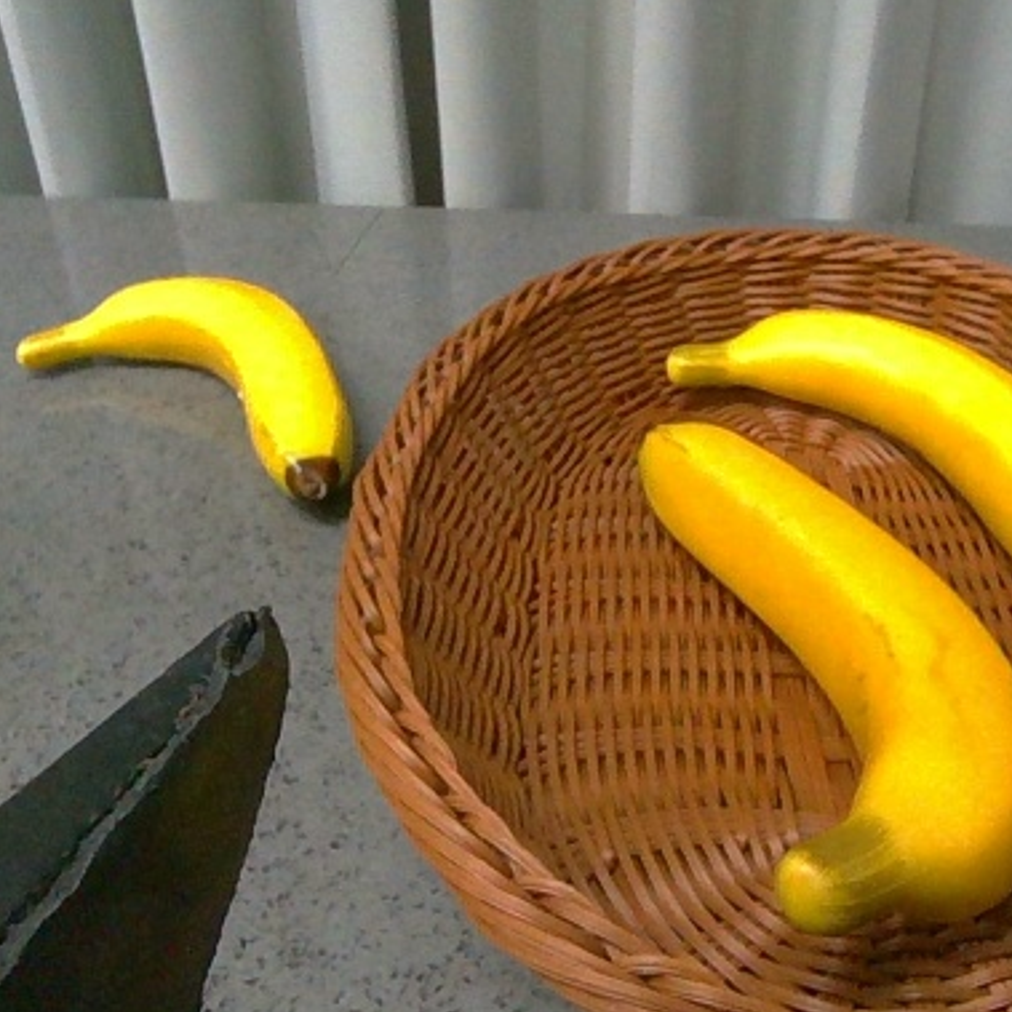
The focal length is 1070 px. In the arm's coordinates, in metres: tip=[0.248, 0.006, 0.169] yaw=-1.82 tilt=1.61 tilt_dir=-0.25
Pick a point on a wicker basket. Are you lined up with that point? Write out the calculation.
Wicker basket: pixel (599, 746)
Where the gripper would land, going straight down: below the image
Error right in the image ≈ -0.011 m
Error up in the image ≈ 0.116 m
Image right, in the arm's axes = (cos(yaw), sin(yaw)) = (cos(-1.82), sin(-1.82)) = (-0.247, -0.969)
Image up, in the arm's axes = (-sin(yaw), cos(yaw)) = (0.969, -0.247)
Move = error right × image right + error up × image up = -0.011 × (-0.247, -0.969) + 0.116 × (0.969, -0.247) = (0.115, -0.018) m
New position = tip + move = (0.248, 0.006) + (0.115, -0.018) = (0.363, -0.012) m
Distance to move = √(0.115² + (-0.018)²) = 0.116 m
Lined up (within 0.02 m)? 0.116 ≥ 0.02, so no
